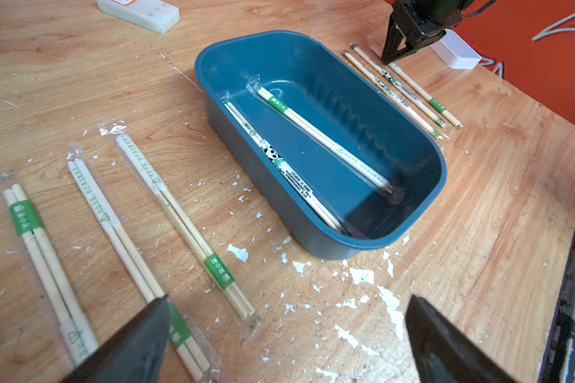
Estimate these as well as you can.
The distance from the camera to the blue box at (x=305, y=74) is 0.334 m.
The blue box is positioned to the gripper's right.
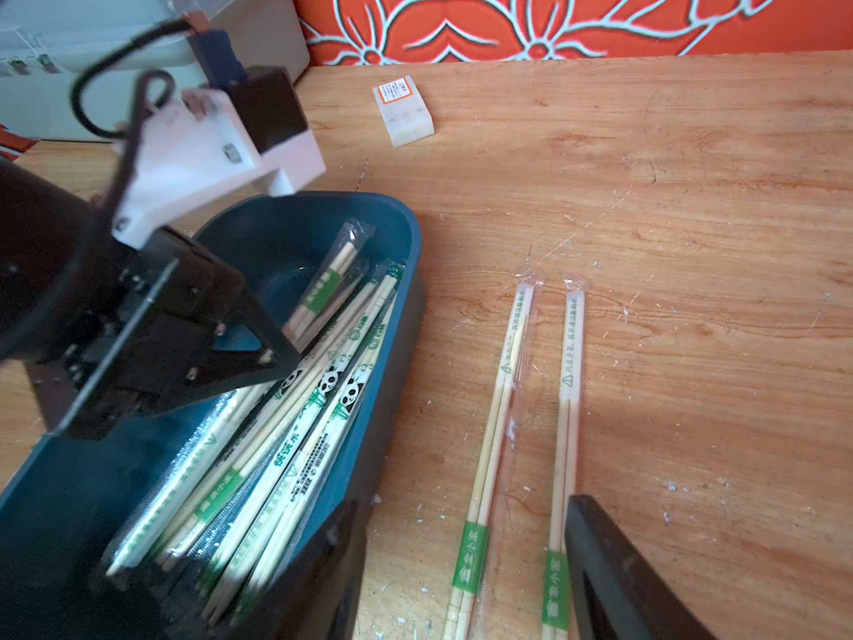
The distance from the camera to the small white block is 0.401 m.
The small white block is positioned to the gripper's left.
